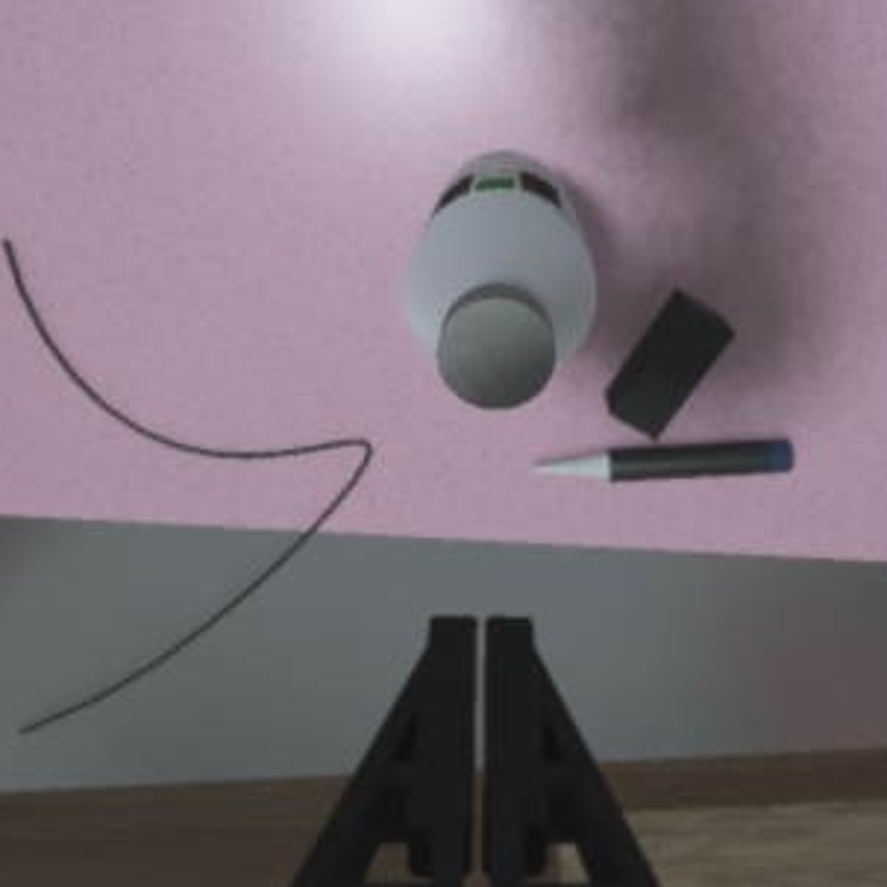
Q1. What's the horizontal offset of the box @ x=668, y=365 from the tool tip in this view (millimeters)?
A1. Right by 79 millimetres.

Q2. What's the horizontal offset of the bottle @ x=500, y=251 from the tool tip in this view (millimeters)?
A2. Right by 4 millimetres.

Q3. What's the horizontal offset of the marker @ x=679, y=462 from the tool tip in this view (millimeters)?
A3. Right by 92 millimetres.

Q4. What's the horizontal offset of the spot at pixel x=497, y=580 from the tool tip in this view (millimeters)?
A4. Right by 4 millimetres.

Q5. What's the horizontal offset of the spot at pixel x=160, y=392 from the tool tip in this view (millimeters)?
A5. Left by 161 millimetres.

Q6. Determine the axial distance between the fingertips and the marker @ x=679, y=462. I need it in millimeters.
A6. 260 millimetres.

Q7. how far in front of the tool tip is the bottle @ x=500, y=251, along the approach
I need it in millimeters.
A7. 136 millimetres.

